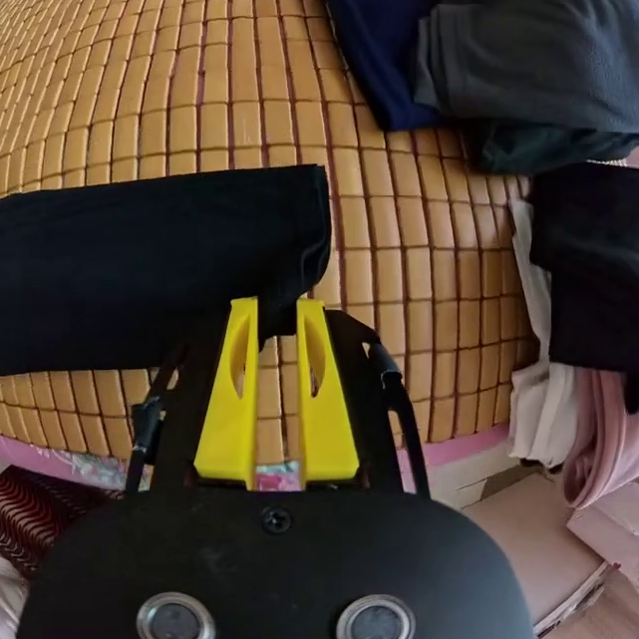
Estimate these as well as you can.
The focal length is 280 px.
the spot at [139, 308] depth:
6.7 in.
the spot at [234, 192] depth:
7.0 in.
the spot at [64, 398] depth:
6.5 in.
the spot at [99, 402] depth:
6.8 in.
